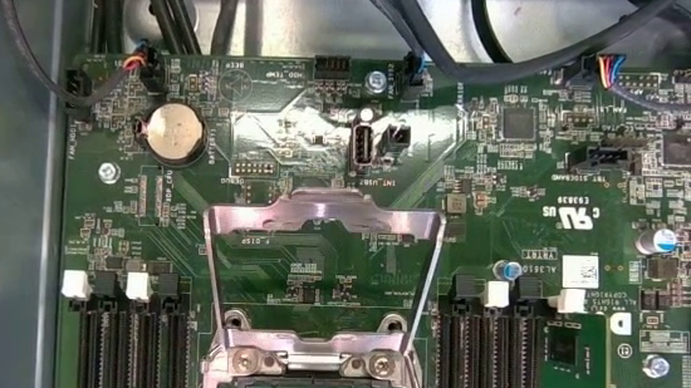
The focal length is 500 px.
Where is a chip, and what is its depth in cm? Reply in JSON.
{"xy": [519, 119], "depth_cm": 17.8}
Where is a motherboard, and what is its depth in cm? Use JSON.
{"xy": [547, 188], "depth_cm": 17.7}
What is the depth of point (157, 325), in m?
0.172
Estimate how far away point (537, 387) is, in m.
0.168
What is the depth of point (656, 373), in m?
0.172
